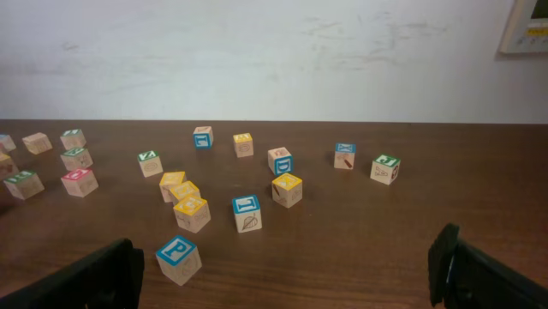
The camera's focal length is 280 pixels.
How far is the pale block seen at x=177, y=257 from where the picture was taken in mm? A rough figure will do. Format: JSON

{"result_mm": 270}

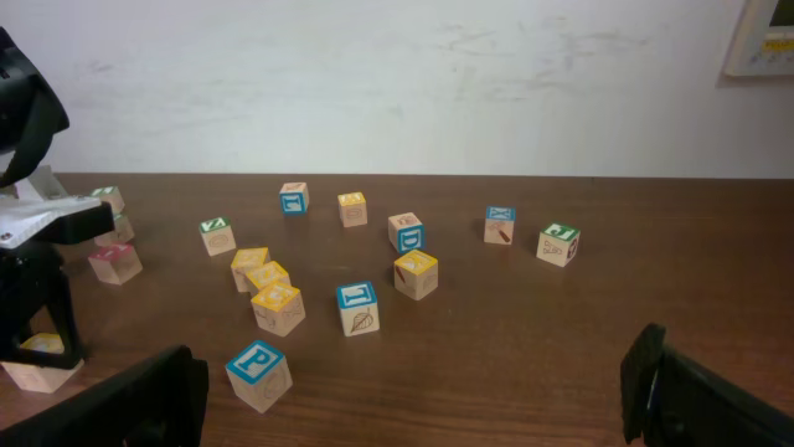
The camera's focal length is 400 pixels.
How far is the pale block seen at x=257, y=370 from where the picture was taken in mm? A rough figure will do. Format: JSON

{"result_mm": 271}

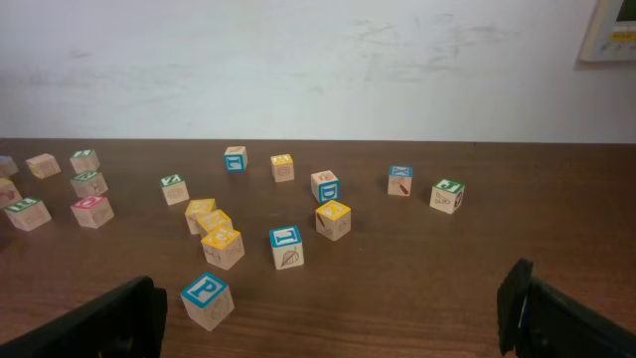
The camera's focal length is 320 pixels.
How far is the pale block seen at x=206, y=297 from where the picture was taken in mm? A rough figure will do. Format: JSON

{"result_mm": 270}

